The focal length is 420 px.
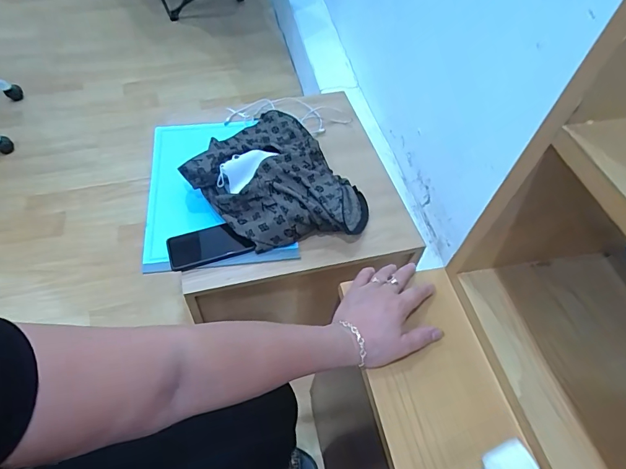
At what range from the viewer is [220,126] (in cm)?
101.4

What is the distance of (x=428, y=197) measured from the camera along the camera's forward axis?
1.160 meters

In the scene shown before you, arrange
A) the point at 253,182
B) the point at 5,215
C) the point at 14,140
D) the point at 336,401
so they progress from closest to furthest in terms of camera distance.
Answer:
the point at 253,182 < the point at 336,401 < the point at 5,215 < the point at 14,140

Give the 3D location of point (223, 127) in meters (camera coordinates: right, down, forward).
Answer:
(-0.222, -0.265, 1.017)

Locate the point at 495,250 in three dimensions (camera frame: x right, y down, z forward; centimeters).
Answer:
(21.6, 1.9, 51.1)

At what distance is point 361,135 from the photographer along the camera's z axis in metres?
1.035

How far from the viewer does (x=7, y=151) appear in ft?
4.561

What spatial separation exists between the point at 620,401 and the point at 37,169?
1.669 m

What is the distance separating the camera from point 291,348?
0.389 m

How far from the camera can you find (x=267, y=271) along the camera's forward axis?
0.781m

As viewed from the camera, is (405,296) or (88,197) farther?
(88,197)

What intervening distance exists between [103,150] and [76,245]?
0.378 meters

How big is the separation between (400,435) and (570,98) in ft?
1.146

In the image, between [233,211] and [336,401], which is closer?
[233,211]

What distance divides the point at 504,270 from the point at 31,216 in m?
1.329

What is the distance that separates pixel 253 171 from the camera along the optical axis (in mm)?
801

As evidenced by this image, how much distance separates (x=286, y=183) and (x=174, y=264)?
261 mm

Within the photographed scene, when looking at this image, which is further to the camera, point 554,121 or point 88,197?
point 88,197

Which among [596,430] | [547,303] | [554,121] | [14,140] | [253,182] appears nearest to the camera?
[554,121]

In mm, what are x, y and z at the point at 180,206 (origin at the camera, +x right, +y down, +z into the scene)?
(-268, -57, 823)

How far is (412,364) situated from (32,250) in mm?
1203

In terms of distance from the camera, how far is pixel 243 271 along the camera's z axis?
778mm

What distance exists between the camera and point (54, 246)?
121.4 centimetres
